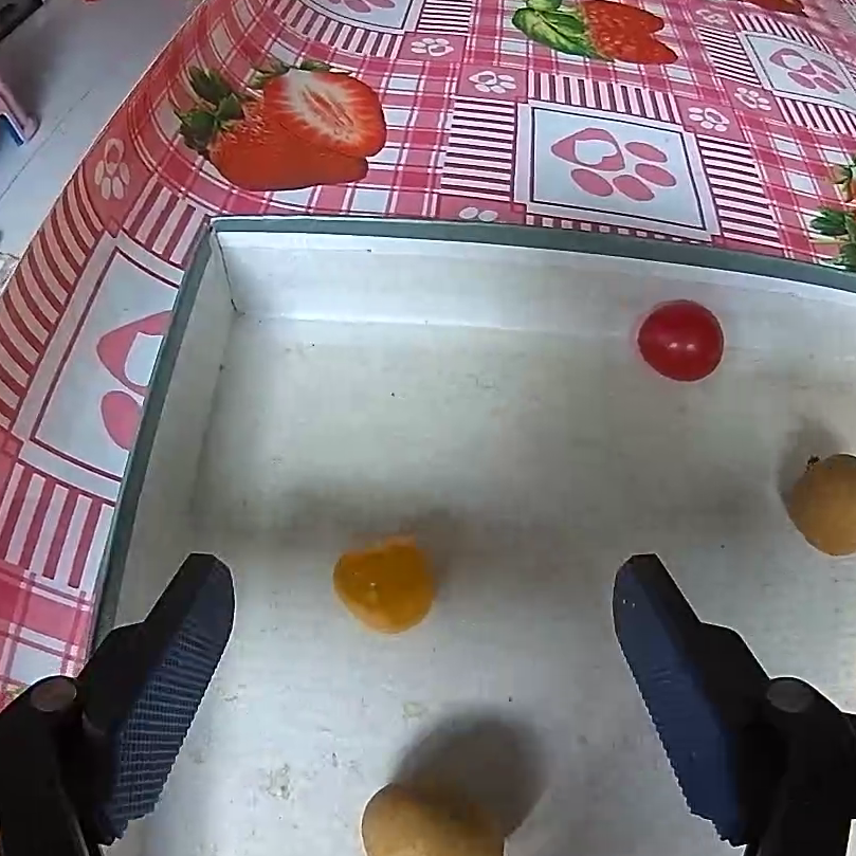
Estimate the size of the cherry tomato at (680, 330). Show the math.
Actual size ≈ 2.2 cm
Edges: (680, 299), (680, 381)
Size in pixels = 381 − 299 = 82 px
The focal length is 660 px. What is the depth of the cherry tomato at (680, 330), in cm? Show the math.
Depth = focal length × actual size / size in pixels = 660 × 2.2 / 82 = 17.7 cm
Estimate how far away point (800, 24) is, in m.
0.321
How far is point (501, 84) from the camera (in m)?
0.258
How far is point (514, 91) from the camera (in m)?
0.255
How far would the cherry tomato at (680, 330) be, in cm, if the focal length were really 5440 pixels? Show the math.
Depth = focal length × actual size / size in pixels = 5440 × 2.2 / 82 = 146.0 cm
